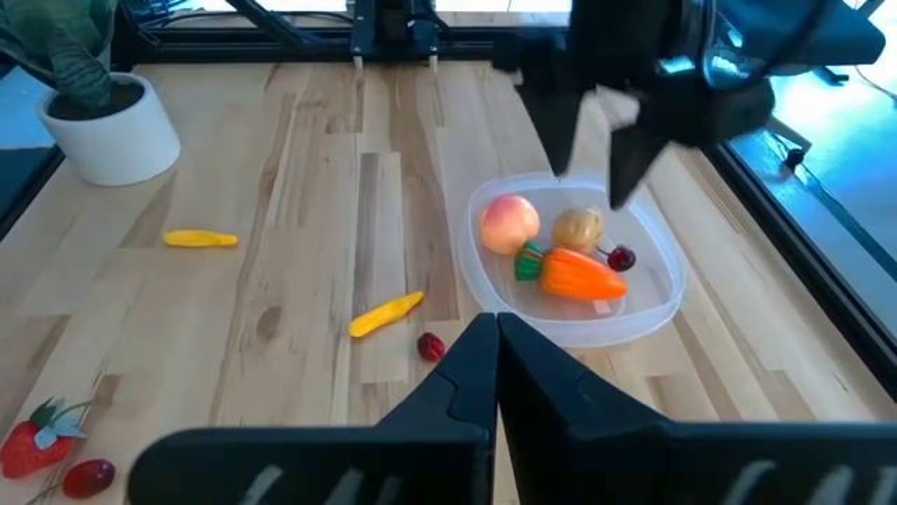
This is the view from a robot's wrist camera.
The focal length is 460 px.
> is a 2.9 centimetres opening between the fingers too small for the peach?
yep
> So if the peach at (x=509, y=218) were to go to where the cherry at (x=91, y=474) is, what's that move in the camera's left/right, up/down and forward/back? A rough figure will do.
left 26 centimetres / down 16 centimetres / back 13 centimetres
